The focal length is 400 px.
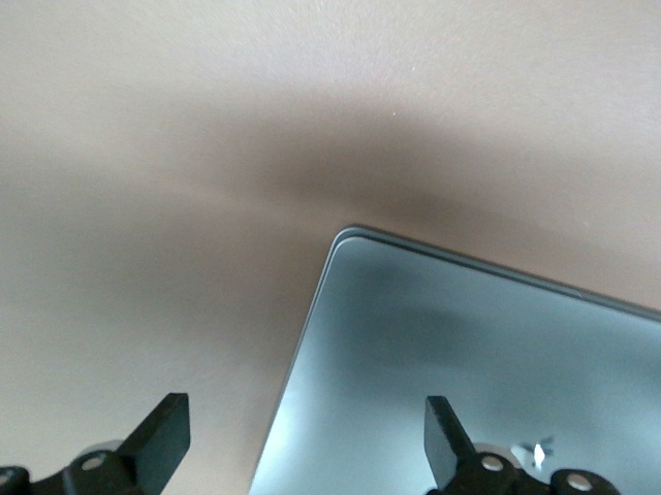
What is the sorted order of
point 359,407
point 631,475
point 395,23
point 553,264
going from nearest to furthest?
1. point 395,23
2. point 553,264
3. point 359,407
4. point 631,475

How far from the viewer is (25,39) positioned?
14.9 cm

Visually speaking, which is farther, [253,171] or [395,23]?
[253,171]

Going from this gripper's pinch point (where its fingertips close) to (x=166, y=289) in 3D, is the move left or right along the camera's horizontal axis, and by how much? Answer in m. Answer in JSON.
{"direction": "left", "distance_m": 0.072}

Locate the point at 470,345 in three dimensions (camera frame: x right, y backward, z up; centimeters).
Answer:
(7.2, -20.9, -4.9)

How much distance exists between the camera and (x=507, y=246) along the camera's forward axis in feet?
0.629

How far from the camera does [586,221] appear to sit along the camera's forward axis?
187 millimetres

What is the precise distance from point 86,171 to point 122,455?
119 mm

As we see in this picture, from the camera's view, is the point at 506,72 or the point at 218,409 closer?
the point at 506,72

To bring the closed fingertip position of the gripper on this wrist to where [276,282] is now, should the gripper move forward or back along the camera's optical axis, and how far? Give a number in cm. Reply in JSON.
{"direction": "forward", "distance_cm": 3.2}

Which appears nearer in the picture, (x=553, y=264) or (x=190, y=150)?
(x=190, y=150)

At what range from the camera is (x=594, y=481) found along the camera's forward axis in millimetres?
94

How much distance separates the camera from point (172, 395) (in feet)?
0.470

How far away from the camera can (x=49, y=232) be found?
0.599ft

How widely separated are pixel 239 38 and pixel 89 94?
6.4 cm

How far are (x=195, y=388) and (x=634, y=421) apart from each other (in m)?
0.260

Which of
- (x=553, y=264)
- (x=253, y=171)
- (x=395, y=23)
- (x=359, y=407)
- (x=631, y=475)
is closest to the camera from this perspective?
(x=395, y=23)

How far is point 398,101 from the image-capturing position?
162 mm

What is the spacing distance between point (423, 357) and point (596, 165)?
0.122 metres

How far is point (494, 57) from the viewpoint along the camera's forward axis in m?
0.156

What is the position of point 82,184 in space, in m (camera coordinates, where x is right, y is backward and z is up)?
(-0.110, -0.173, 0.030)

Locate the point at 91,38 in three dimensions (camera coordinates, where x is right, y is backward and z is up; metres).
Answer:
(-0.091, -0.150, 0.081)

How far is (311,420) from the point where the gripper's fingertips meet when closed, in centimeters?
7.6

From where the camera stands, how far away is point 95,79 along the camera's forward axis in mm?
156

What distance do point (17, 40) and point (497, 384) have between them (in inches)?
10.59

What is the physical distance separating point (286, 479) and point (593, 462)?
0.196 meters

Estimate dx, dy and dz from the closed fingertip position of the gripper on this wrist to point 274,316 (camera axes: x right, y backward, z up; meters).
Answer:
(-0.020, -0.041, 0.029)
